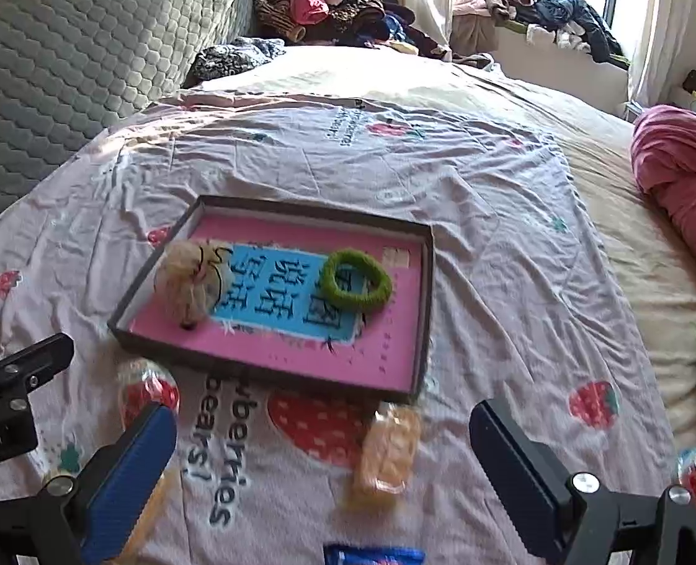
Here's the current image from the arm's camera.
The camera depth at pixel (31,367) is 12 centimeters.
In this photo, of pixel (219,420) and pixel (411,191), the more distant one is pixel (411,191).
From pixel (89,272) to pixel (219,420) it is 28 centimeters.
The range from the camera to pixel (337,9) is 147 centimeters.
From the lens, pixel (196,488) is about 25 centimeters away.
Between pixel (89,272) and pixel (193,65), the greater distance from the camera belongs to pixel (193,65).
Pixel (337,9) and pixel (193,65) sit about 84 centimeters from each other.
